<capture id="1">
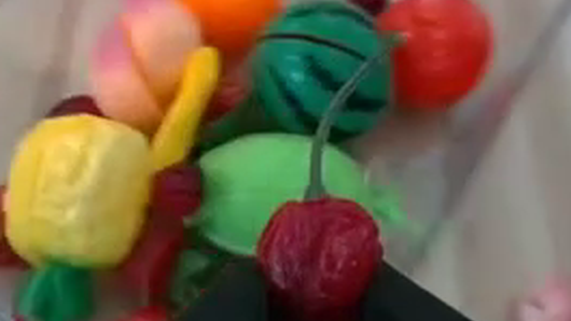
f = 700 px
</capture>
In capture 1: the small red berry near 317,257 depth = 98 mm.
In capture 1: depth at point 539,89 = 358 mm.
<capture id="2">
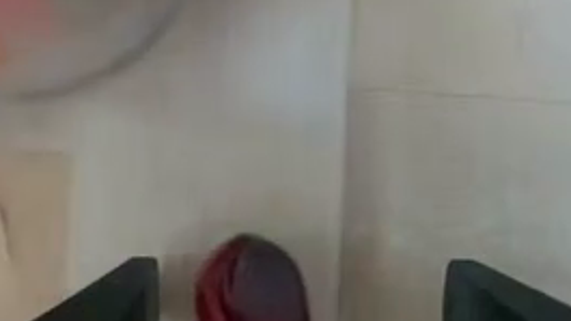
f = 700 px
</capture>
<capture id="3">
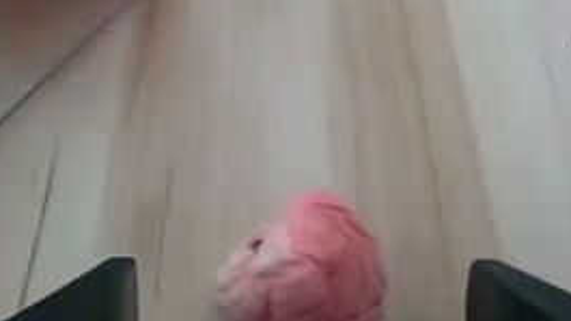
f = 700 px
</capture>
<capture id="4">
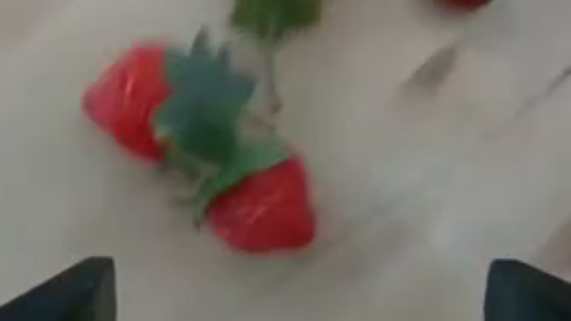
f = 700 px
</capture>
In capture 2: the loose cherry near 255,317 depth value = 97 mm.
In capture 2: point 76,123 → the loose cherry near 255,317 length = 42 mm.
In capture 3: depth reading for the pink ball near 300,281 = 110 mm.
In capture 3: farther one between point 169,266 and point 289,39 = Point 289,39.
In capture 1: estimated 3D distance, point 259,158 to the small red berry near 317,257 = 163 mm.
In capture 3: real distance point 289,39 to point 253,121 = 24 mm.
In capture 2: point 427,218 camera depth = 118 mm.
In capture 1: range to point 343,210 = 102 mm.
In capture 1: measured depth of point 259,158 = 260 mm.
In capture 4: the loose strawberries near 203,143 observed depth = 187 mm.
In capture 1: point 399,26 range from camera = 305 mm.
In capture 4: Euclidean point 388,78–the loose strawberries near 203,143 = 64 mm.
